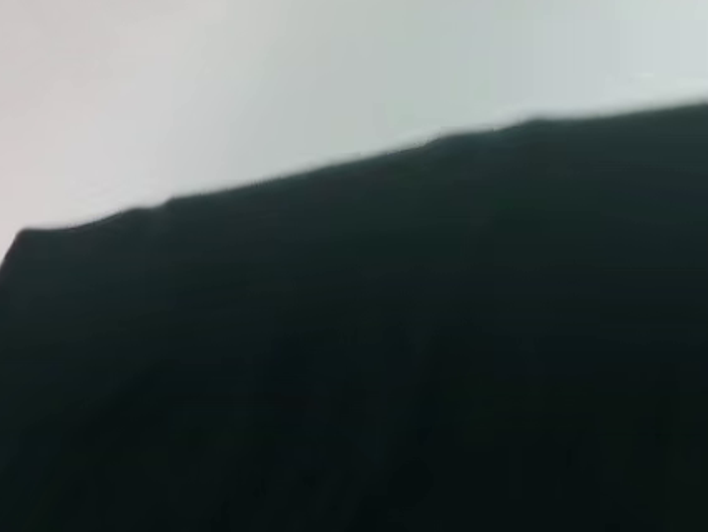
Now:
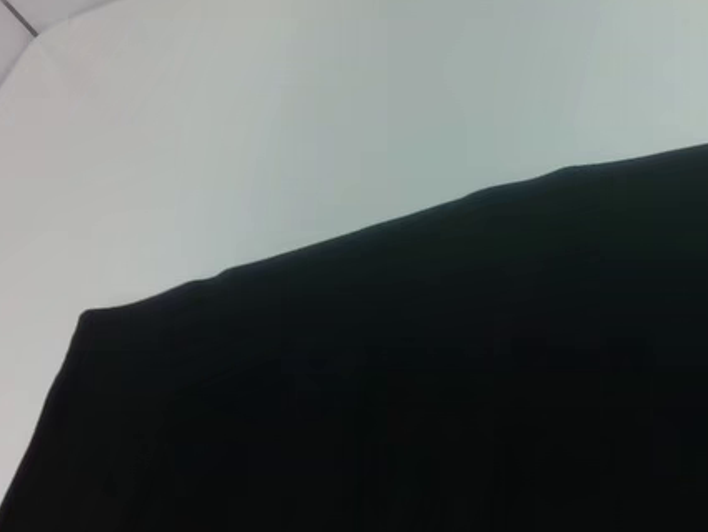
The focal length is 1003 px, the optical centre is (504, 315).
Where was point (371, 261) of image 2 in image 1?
[320, 199]
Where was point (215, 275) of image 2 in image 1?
[157, 203]
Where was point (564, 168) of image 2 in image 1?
[530, 115]
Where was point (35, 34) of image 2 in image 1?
out of view
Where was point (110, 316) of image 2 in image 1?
[44, 237]
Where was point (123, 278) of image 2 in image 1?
[58, 205]
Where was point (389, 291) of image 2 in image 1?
[335, 228]
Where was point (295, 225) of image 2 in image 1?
[245, 163]
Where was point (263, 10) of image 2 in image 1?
out of view
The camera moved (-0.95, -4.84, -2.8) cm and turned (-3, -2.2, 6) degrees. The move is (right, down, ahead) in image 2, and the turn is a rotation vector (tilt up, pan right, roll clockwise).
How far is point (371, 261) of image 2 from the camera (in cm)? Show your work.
Match in image 1: (320, 199)
Lens distortion: small
Corrected for the turn = (320, 199) rotated by (3, 2.2, -6) degrees = (345, 164)
Parallax in y = 164 - 261 = -97 px
Pixels from centre = 164 - 315 = -151 px
Depth = (focal length × move down - pixels from centre × move ahead) / parallax = (1003 × (-4.84) - (-151) × (-2.8)) / (-97) = (-4854.52 - 422.8) / (-97) = -5277.32 / (-97) = 54.4 cm
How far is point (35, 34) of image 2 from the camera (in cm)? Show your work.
Match in image 1: out of view, so can't triangulate
Depth by eye ≈ 100.4 cm
